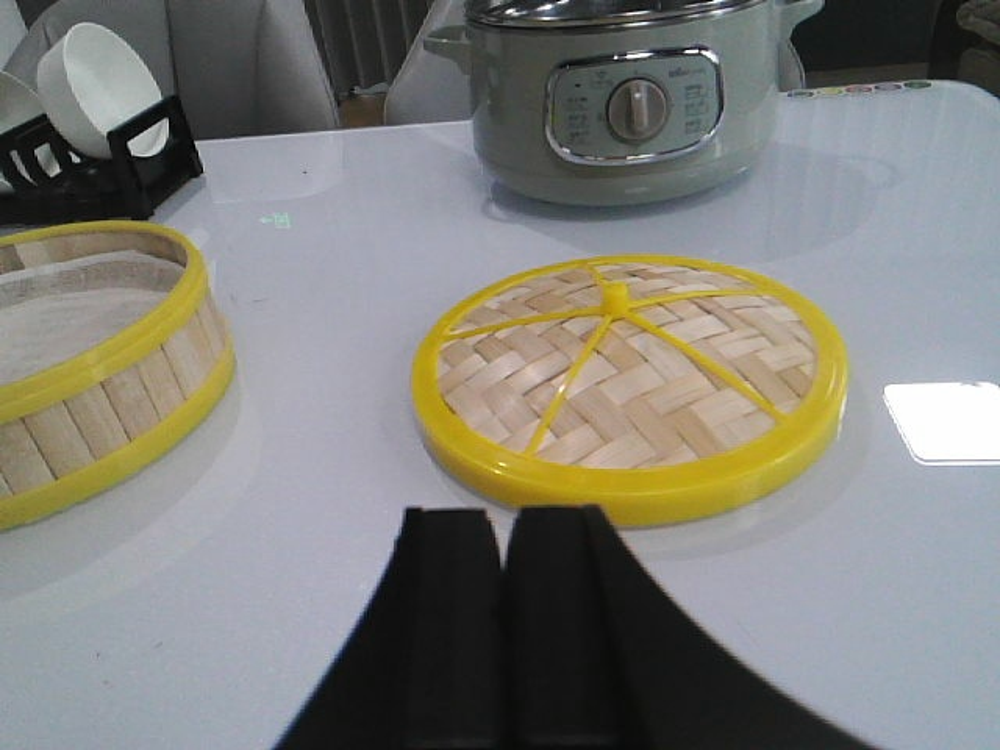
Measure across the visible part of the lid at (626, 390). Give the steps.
Real size ~ 20.8 cm
Opposite edges: (413, 390), (847, 390)
Size in pixels = 847 - 413 = 434 px
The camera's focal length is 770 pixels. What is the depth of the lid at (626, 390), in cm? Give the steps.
Depth = focal length * real size / size in pixels = 770 * 20.8 / 434 = 36.9 cm
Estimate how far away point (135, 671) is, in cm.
29.2
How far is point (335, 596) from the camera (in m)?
0.312
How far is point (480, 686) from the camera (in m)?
0.075
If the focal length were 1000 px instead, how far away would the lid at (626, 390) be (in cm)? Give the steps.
Depth = focal length * real size / size in pixels = 1000 * 20.8 / 434 = 47.9 cm
